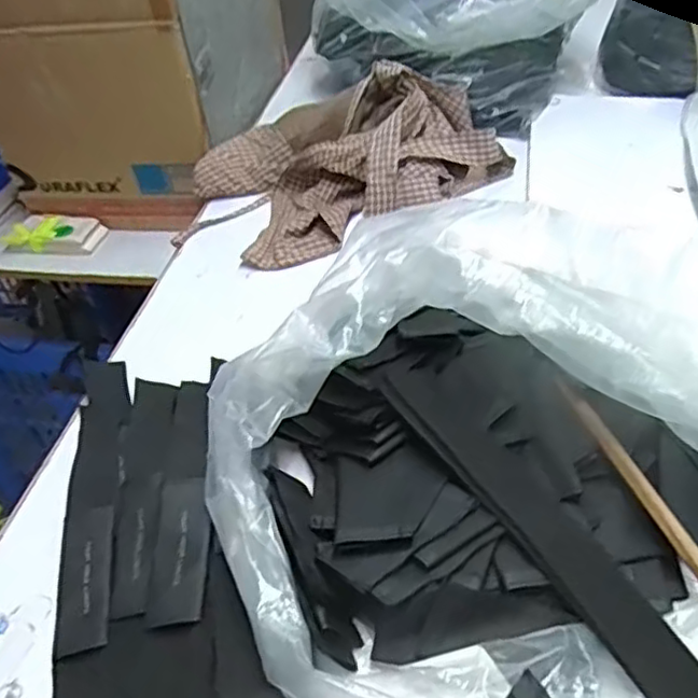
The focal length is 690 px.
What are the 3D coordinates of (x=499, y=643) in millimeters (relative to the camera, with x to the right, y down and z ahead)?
(88, 172, 404)

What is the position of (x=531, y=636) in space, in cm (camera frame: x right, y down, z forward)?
(10.6, 16.7, 40.3)

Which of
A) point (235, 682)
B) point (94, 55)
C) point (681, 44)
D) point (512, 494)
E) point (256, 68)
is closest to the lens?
point (235, 682)

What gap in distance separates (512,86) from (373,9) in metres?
0.211

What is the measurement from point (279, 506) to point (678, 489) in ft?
0.887

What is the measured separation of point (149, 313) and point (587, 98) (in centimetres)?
64.0

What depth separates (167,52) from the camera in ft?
2.578

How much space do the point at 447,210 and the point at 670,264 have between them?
18.2 centimetres

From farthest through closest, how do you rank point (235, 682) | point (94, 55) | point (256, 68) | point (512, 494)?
point (256, 68), point (94, 55), point (512, 494), point (235, 682)

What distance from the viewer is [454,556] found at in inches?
16.91

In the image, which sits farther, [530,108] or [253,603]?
[530,108]

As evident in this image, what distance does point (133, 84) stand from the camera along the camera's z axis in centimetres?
82.8

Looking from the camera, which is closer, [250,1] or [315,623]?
[315,623]

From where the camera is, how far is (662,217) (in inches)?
28.74

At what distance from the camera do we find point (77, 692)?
0.424 m

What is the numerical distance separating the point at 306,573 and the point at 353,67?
2.470 ft

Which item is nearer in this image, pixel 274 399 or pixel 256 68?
pixel 274 399

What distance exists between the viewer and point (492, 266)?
46.1 cm

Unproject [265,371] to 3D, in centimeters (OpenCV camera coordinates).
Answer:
(-5.9, 1.5, 48.7)

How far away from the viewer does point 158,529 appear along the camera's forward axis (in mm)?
481

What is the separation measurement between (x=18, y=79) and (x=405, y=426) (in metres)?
0.690

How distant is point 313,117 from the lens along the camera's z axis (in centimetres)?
84.3

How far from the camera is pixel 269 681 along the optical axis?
1.319 feet
